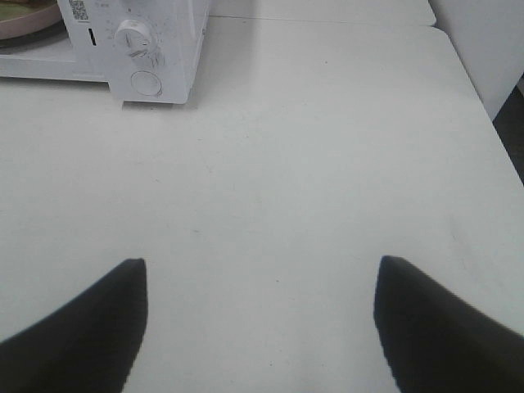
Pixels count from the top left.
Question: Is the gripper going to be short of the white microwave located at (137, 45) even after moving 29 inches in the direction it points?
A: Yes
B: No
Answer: B

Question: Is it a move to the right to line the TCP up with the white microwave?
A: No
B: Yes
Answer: A

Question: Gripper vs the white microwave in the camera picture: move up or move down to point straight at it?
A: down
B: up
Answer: B

